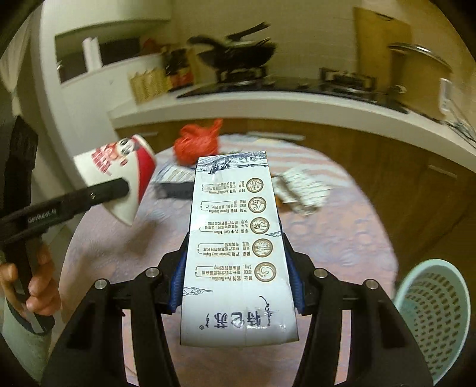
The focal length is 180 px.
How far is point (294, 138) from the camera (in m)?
0.407
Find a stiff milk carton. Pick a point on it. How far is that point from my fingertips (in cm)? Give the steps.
Where the fingertips would meet: at (239, 244), depth ≈ 12.9 cm
Stiff milk carton: at (235, 238), depth ≈ 9.7 cm
Forward = object depth − fingertip depth = 9.7 − 12.9 = -3.2 cm
Right of the fingertips ≈ -0.2 cm
Down from the fingertips ≈ -1.2 cm
Total distance = √(forward² + right² + down²) = √((-3.2)² + (-0.2)² + (-1.2)²) = 3.4 cm
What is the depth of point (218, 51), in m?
0.455
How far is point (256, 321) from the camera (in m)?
0.066
